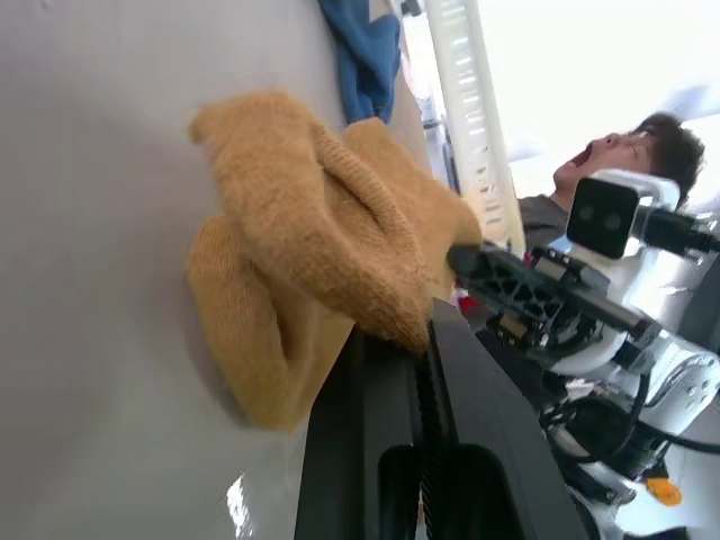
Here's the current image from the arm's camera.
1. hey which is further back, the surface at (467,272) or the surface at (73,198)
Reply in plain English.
The surface at (467,272) lies farther out.
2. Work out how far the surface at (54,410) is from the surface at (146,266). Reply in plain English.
Approximately 36 millimetres.
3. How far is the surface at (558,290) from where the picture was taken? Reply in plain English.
About 220 millimetres from the camera.
